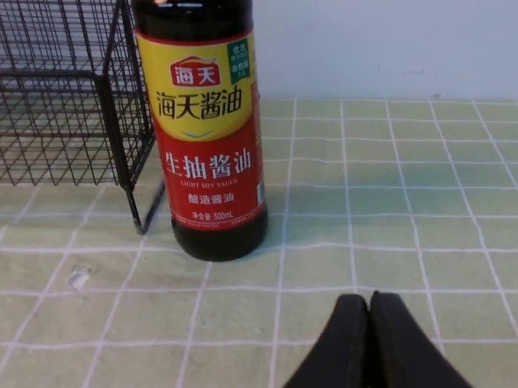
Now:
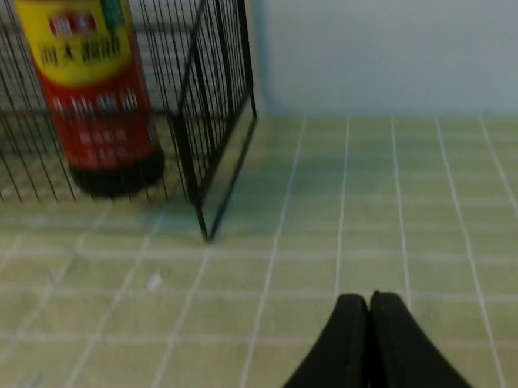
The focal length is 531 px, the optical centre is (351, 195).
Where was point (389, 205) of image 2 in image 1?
[336, 193]
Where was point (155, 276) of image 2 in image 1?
[83, 273]
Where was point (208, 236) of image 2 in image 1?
[142, 227]
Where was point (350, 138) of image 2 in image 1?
[296, 121]
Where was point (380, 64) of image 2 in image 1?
[328, 43]
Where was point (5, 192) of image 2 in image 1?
out of view
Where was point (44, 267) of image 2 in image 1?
out of view
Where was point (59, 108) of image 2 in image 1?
moved
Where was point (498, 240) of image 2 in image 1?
[447, 230]
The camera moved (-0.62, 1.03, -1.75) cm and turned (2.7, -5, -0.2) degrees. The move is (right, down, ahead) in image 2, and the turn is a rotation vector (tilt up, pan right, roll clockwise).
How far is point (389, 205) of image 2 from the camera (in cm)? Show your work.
In image 1: (336, 193)
Lens distortion: small
With the camera's turn undone = (336, 193) rotated by (-2.7, 5, 0.2) degrees = (382, 218)
Disparity in y = 218 − 205 = 13 px
Pixels from centre = 218 − 195 = 23 px
Depth = (focal length × move down − pixels from centre × move ahead) / disparity = (531 × 1.03 − 23 × (-1.75)) / 13 = (546.93 − (-40.25)) / 13 = 587.18 / 13 = 45.2 cm
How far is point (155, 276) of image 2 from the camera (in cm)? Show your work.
In image 1: (83, 273)
Lens distortion: small
With the camera's turn undone = (83, 273) rotated by (-2.7, 5, 0.2) degrees = (137, 294)
Disparity in x = 137 − 155 = -18 px
Pixels from centre = 137 − 351 = -214 px
Depth = (focal length × move right − pixels from centre × move ahead) / disparity = (531 × (-0.62) − (-214) × (-1.75)) / (-18) = (-329.22 − 374.5) / (-18) = -703.72 / (-18) = 39.1 cm
